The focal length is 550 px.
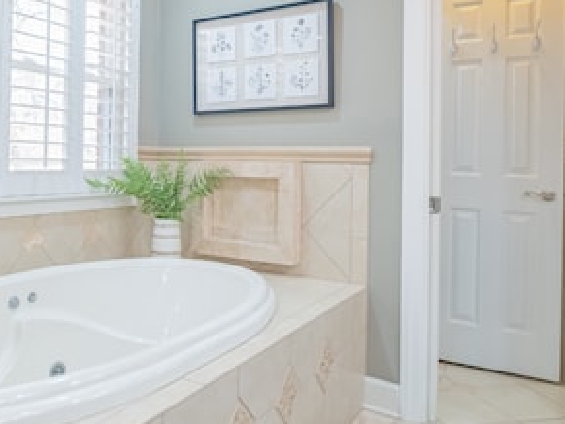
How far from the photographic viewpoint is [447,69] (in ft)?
10.1

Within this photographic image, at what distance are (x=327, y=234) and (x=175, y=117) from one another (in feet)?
3.41

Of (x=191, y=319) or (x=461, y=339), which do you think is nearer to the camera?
(x=191, y=319)

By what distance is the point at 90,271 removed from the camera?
7.30 feet

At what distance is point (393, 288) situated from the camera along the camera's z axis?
2.48m

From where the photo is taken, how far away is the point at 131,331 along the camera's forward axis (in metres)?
2.29

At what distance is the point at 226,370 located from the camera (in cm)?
141

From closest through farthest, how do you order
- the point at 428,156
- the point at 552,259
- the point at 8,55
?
the point at 8,55, the point at 428,156, the point at 552,259

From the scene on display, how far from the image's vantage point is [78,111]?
2.37 meters

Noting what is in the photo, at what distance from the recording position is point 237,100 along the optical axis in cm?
274

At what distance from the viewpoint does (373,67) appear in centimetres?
245

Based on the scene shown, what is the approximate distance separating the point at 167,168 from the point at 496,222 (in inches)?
67.2

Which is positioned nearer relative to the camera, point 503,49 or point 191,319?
point 191,319

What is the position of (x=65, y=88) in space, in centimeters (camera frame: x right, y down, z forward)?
(-96, -54, 228)

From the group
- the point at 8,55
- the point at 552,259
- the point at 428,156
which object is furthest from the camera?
the point at 552,259

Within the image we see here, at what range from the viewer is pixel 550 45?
9.39 ft

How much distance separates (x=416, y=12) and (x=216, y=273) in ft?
4.45

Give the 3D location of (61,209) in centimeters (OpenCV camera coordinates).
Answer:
(-99, -1, 234)

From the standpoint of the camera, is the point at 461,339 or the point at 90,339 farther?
the point at 461,339

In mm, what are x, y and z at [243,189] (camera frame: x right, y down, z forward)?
(-203, -115, 2735)

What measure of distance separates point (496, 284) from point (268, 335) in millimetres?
1742

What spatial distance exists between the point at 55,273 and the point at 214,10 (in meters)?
1.55

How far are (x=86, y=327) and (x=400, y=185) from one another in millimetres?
1412
